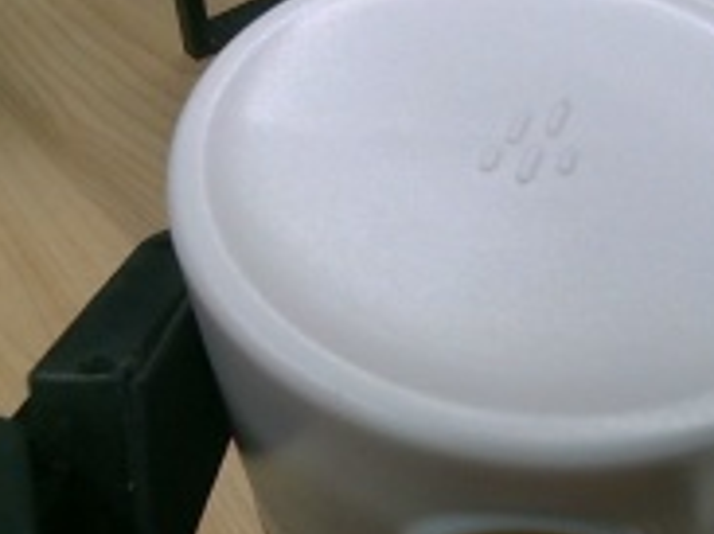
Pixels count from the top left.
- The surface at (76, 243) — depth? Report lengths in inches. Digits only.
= 12.8
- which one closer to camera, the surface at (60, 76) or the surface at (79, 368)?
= surface at (79, 368)
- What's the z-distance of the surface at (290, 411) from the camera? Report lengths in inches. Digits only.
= 2.5
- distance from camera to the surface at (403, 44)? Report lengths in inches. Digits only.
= 3.1
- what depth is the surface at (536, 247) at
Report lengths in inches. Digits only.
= 2.6
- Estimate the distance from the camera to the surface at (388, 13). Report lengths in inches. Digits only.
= 3.2
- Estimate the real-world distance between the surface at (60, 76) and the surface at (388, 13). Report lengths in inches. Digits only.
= 13.4
